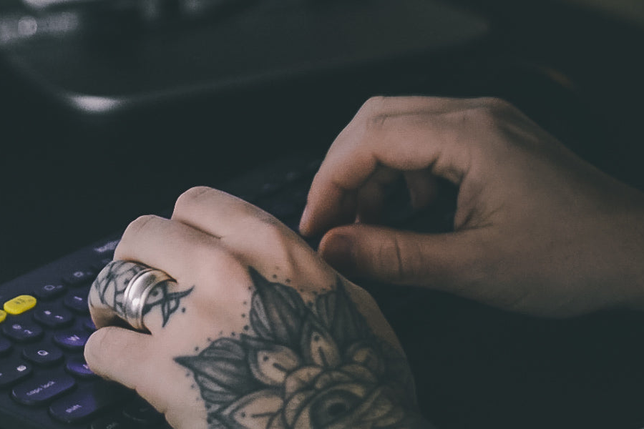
Prompt: How long is the keyboard key @ <42, 390> at its longest point?
1: 0.043 m 2: 0.023 m
Response: 2

Prompt: Please tell me the depth of the keyboard key @ <42, 390> as seen from the camera.
1: 1.231 m 2: 0.576 m
Response: 2

